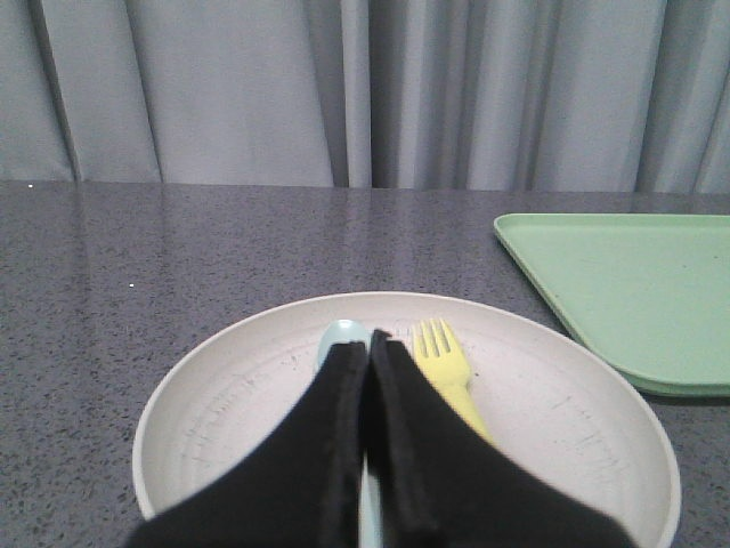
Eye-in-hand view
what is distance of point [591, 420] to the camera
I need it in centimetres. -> Approx. 25 cm.
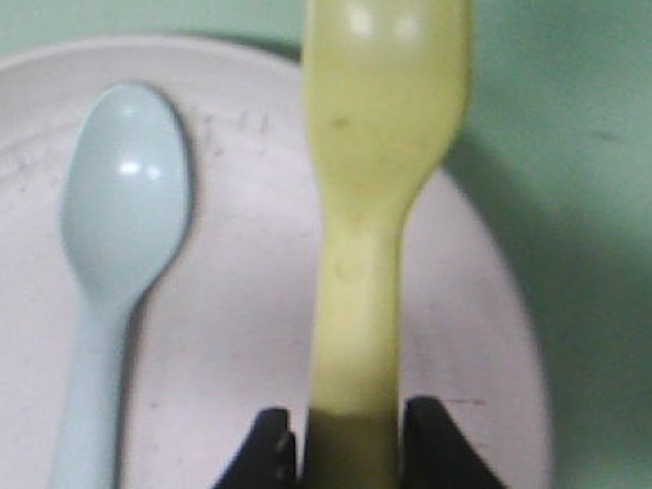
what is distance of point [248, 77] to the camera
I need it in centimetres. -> Approx. 20 cm.
